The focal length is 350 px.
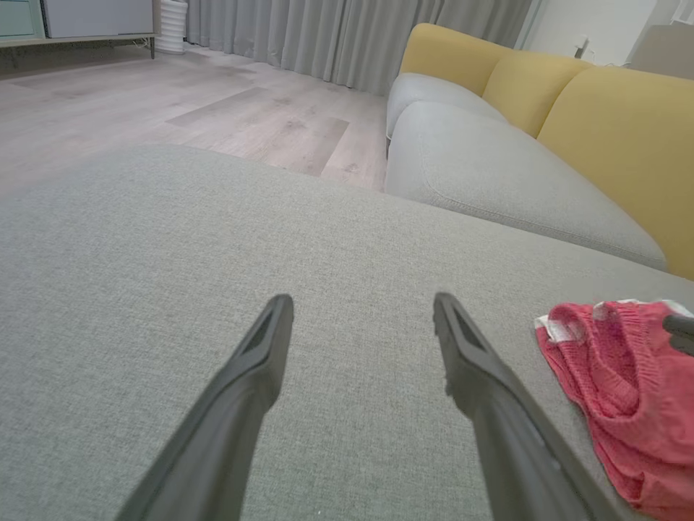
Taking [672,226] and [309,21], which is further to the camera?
[309,21]

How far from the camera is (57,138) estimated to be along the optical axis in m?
1.246

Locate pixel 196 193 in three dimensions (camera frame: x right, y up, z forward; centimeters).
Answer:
(-15.2, 6.8, 36.6)

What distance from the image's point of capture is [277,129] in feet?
6.066

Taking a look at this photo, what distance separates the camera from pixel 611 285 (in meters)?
0.381

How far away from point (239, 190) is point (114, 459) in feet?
0.917

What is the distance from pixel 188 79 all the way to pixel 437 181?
2245 mm

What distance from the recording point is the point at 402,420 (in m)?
0.203

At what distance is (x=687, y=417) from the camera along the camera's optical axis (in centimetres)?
19.3

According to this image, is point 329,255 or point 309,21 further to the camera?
point 309,21

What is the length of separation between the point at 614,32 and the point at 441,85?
34.97 inches

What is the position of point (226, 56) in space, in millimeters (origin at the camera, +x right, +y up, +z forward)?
(-1103, 1871, 3310)

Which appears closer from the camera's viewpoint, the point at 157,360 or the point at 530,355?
the point at 157,360

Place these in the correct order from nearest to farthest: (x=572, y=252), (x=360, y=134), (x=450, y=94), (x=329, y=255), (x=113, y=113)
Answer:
(x=329, y=255) → (x=572, y=252) → (x=113, y=113) → (x=450, y=94) → (x=360, y=134)

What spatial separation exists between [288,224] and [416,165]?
21.68 inches

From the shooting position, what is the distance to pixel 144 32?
2.397 metres

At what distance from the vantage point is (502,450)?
61 mm

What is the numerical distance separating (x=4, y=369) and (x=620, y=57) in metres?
2.251

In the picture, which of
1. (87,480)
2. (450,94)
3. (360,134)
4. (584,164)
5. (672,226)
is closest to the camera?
(87,480)

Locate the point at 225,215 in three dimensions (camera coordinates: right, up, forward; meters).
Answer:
(-0.113, 0.041, 0.335)

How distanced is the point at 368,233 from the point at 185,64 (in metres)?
2.941

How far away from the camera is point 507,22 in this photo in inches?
120.93

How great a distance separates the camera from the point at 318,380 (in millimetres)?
212
